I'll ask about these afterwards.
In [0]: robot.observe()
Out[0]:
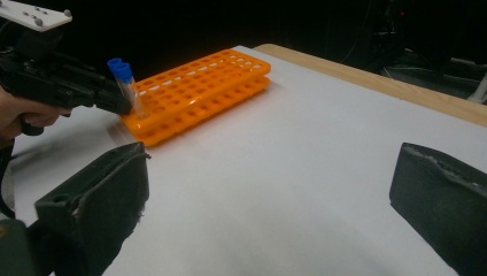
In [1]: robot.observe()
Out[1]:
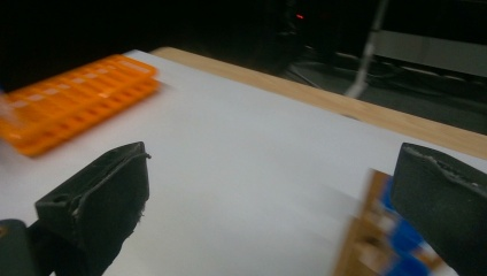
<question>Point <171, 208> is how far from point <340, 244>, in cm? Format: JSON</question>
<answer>{"value_cm": 18.2}</answer>
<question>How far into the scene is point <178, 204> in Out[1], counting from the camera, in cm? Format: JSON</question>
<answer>{"value_cm": 28.7}</answer>
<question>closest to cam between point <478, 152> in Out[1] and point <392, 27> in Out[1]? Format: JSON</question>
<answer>{"value": "point <478, 152> in Out[1]"}</answer>
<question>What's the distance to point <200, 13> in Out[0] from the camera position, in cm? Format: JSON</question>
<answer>{"value_cm": 117.4}</answer>
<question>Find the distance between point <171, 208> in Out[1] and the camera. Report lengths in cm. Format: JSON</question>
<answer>{"value_cm": 28.3}</answer>
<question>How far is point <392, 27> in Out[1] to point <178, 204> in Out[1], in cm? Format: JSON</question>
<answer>{"value_cm": 177.8}</answer>
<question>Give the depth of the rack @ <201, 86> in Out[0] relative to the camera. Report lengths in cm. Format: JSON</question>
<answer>{"value_cm": 37.5}</answer>
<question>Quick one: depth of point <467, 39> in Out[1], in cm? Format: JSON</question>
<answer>{"value_cm": 145.4}</answer>
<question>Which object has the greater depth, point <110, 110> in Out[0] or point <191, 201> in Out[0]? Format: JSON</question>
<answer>{"value": "point <110, 110> in Out[0]"}</answer>
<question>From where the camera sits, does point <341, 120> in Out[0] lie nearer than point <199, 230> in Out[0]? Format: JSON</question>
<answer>{"value": false}</answer>
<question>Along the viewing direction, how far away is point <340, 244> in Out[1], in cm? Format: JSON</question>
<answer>{"value_cm": 24.3}</answer>
